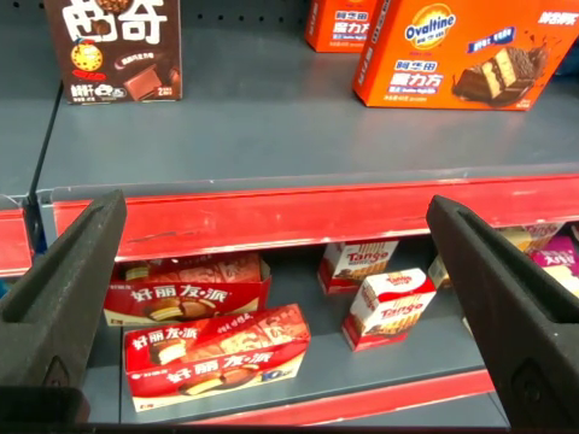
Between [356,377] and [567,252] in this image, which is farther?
[567,252]

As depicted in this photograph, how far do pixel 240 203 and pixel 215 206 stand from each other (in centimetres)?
1.6

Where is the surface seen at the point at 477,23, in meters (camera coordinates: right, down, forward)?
(0.147, -0.153, 0.324)

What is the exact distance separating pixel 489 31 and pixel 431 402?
1.861 feet

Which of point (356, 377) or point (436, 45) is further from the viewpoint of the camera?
point (356, 377)

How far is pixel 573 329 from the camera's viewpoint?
81 mm

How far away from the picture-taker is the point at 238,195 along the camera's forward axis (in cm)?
25.1

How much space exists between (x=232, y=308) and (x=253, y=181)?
0.372 m

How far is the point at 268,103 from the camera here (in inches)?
13.27

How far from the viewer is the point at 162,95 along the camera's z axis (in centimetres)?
31.3

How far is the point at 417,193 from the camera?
0.292m

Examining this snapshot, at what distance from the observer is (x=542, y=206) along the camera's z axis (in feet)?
1.102

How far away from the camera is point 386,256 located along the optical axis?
64.7 centimetres

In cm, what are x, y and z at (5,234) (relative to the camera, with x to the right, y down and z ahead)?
(-16.8, 1.0, 21.7)

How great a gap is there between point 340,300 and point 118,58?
0.520m

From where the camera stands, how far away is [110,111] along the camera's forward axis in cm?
29.5

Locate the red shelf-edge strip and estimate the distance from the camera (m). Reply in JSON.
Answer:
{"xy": [267, 217], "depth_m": 0.264}

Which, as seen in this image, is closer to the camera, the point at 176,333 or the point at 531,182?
the point at 531,182
